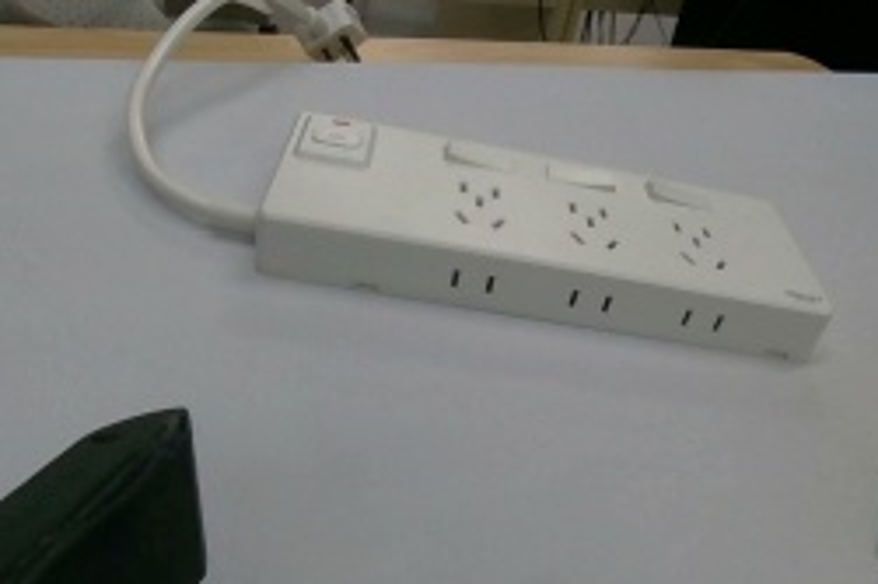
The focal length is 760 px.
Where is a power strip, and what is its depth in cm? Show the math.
Position in the image: (414, 215)
Edge pixels: (270, 189), (815, 280)
Size in the image = √((815 - 270)² + (280 - 189)²) = 553 px
Real size ≈ 21.3 cm
Depth = focal length · real size / size in the image = 760 · 21.3 / 553 = 29.3 cm
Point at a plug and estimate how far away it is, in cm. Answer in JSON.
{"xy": [330, 33], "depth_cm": 43.8}
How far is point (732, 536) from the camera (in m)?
0.224
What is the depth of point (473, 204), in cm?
29.0
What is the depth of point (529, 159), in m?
0.327
